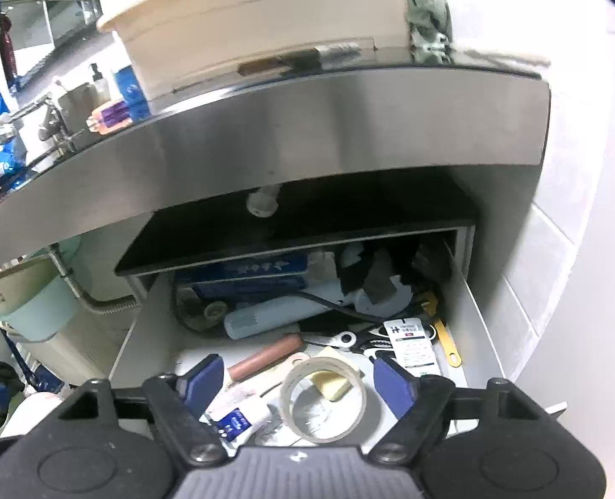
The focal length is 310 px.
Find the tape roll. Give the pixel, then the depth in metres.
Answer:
(323, 398), 0.329 metres

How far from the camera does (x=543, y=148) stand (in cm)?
19.3

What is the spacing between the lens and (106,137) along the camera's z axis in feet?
0.671

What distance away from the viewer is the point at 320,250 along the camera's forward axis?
432mm

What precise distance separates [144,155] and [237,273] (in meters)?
0.262

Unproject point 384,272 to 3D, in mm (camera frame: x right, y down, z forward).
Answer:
(91, 27, 369)

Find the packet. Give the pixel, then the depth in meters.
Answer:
[412,348], 0.338 meters

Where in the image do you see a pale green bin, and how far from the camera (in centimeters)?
(31,314), 57.7 centimeters

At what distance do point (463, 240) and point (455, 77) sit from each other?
22.4cm

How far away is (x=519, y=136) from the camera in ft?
0.620

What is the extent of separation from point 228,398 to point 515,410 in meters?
0.318

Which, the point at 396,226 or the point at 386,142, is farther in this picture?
the point at 396,226

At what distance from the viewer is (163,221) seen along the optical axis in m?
0.462

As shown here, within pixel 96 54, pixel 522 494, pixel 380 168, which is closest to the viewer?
pixel 522 494

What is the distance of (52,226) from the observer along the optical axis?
0.785 ft

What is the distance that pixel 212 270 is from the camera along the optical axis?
46.2 cm

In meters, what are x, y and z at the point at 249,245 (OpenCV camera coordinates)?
(-0.066, -0.005, 0.357)

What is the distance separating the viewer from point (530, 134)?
186mm

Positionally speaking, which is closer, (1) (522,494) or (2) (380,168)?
(1) (522,494)

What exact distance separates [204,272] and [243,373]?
0.175 m
